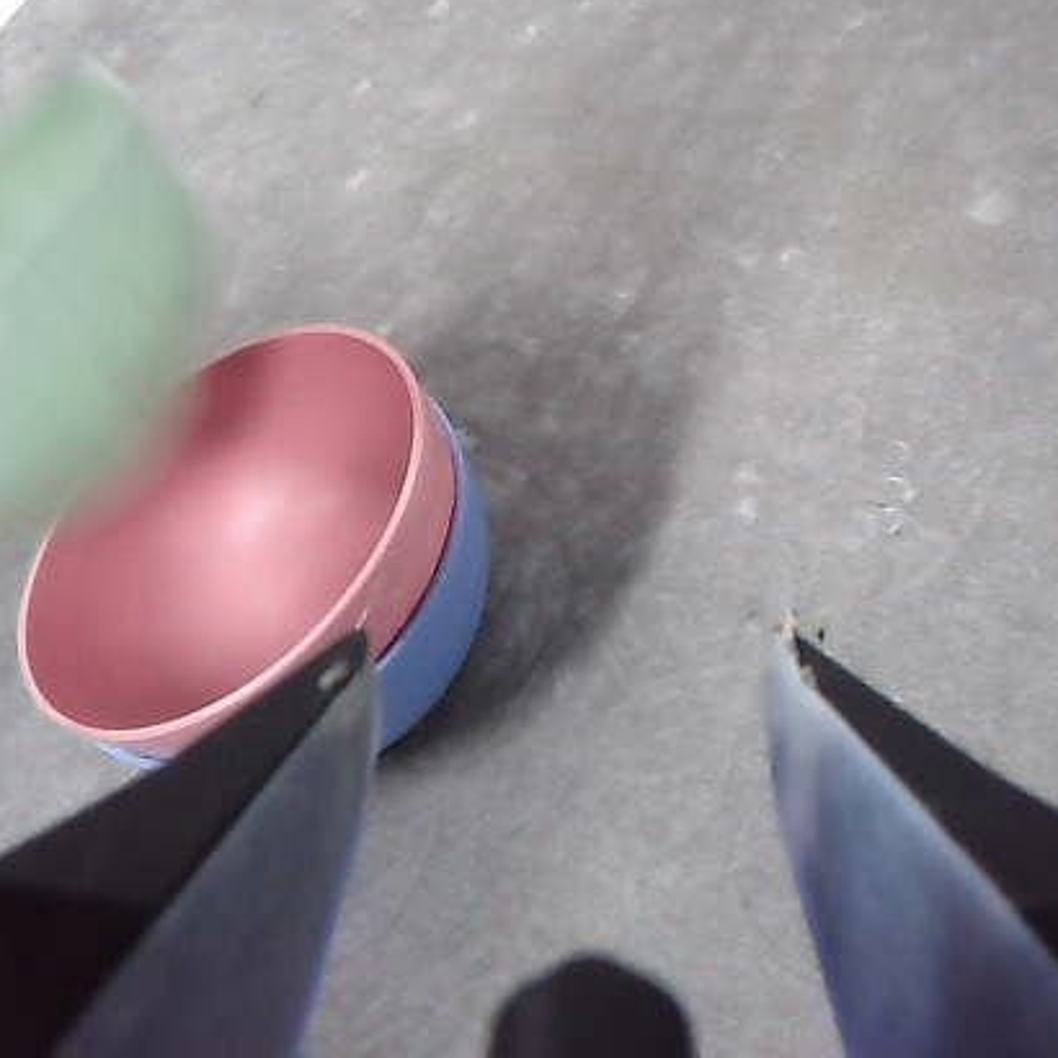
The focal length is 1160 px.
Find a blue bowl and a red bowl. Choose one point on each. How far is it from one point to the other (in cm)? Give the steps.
Blue bowl: at (424, 659), depth ≈ 34.3 cm
Red bowl: at (285, 522), depth ≈ 44.1 cm
Difference across the image ≈ 7.3 cm
Depth difference = 44.1 - 34.3 = 9.8 cm
Total distance = √(difference across the image² + depth difference²) = √(7.3² + 9.8²) = 12.2 cm
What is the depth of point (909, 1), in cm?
52.2
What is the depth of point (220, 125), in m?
0.684
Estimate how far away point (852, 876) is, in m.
0.102
